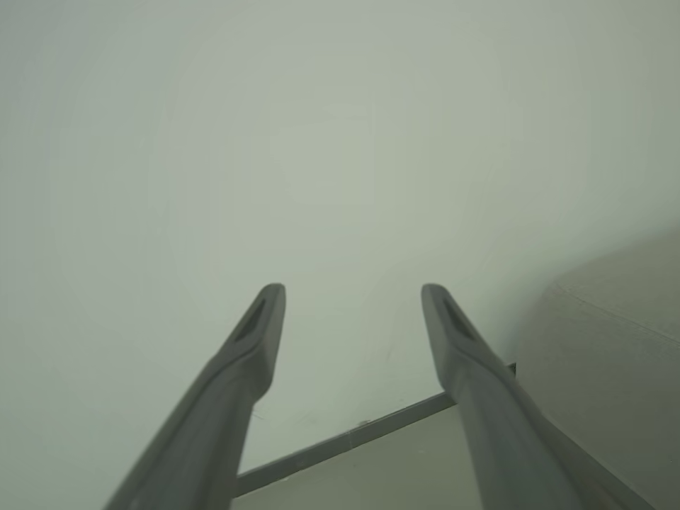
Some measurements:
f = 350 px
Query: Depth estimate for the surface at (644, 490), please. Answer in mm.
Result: 393 mm
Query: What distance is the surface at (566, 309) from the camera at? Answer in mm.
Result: 482 mm
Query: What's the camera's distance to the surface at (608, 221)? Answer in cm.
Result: 68.3 cm
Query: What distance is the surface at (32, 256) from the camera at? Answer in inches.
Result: 16.0 in
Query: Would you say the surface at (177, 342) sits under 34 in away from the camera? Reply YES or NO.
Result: YES
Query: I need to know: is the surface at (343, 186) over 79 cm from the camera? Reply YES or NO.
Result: NO
